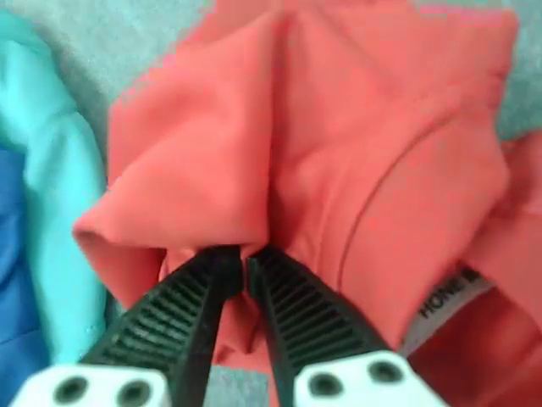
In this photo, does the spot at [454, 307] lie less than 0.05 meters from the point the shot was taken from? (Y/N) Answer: N
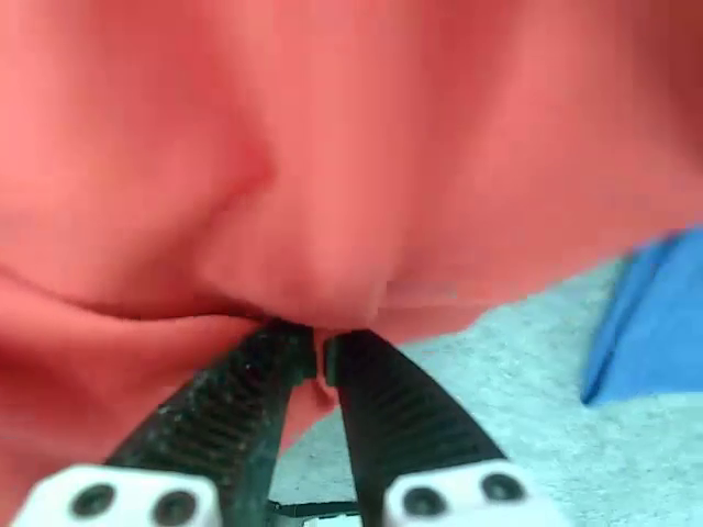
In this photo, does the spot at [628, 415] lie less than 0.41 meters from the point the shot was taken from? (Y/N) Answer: Y
